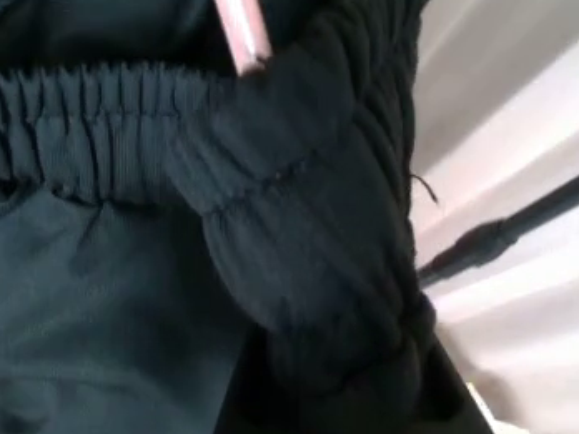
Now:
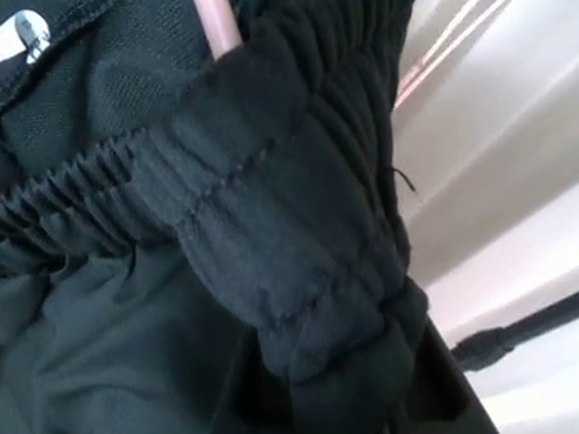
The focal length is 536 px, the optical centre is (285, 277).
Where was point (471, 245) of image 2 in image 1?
[464, 121]
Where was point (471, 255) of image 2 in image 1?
[465, 132]
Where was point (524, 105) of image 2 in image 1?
out of view
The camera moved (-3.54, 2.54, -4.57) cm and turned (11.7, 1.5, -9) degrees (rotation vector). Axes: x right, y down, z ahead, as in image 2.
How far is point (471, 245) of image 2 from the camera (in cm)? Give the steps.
In image 1: (464, 121)
Lens distortion: small
Without the rotation = (464, 121) rotated by (-11.7, -1.5, 9) degrees = (456, 262)
Parallax in y = 262 - 245 = 17 px
Pixels from centre = 262 - 277 = -15 px
Depth = (focal length × move down - pixels from centre × move ahead) / parallax = (536 × 2.54 - (-15) × (-4.57)) / 17 = (1361.44 - 68.55) / 17 = 1292.89 / 17 = 76.1 cm
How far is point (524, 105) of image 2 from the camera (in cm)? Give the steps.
In image 1: out of view, so can't triangulate
Depth by eye ≈ 59.1 cm
